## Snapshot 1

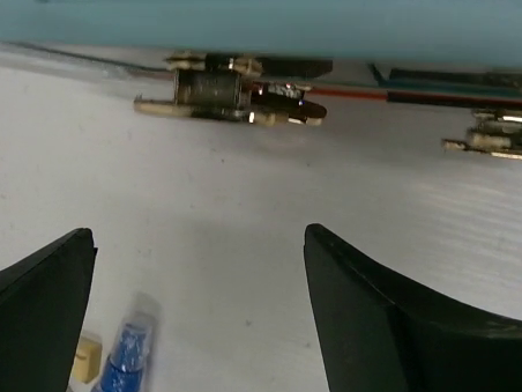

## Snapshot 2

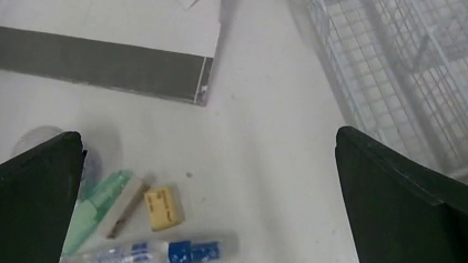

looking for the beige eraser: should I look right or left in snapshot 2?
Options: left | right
left
